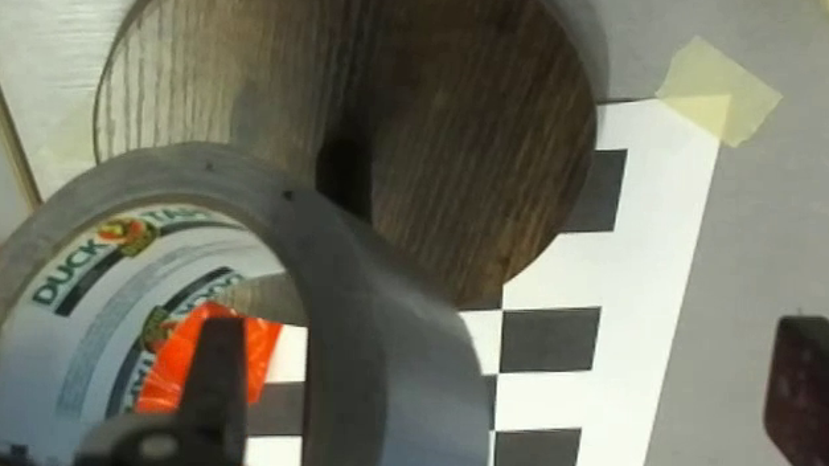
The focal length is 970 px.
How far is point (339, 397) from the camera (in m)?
0.164
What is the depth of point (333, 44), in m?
0.305
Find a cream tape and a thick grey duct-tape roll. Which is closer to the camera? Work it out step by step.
Cream tape: pixel (714, 92), depth ≈ 32.8 cm
Thick grey duct-tape roll: pixel (103, 264), depth ≈ 20.7 cm
Comparison: 20.7 < 32.8
Answer: thick grey duct-tape roll
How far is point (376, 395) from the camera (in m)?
0.163
